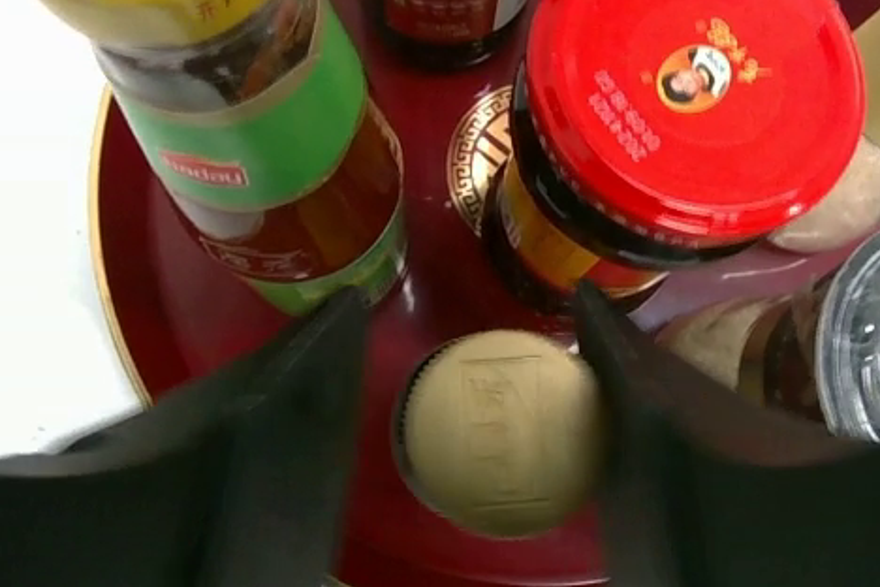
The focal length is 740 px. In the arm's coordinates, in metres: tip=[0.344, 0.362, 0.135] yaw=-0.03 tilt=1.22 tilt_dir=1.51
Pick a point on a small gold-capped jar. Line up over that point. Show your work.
Small gold-capped jar: at (506, 431)
Where the gripper would land: (455, 368)
Offset right in the picture ≈ 0.004 m
Offset up in the picture ≈ -0.028 m
Picture right, in the arm's axes = (cos(yaw), sin(yaw)) = (cos(-0.03), sin(-0.03)) = (1.000, -0.030)
Picture up, in the arm's axes = (-sin(yaw), cos(yaw)) = (0.030, 1.000)
Move = offset right × picture right + offset up × picture up = 0.004 × (1.000, -0.030) + (-0.028) × (0.030, 1.000) = (0.003, -0.028) m
Goal = tip + move = (0.344, 0.362) + (0.003, -0.028) = (0.347, 0.334) m
Distance to move = √(0.003² + (-0.028)²) = 0.028 m
Lined up to begin with (within 0.02 m)? 0.028 ≥ 0.02, so no
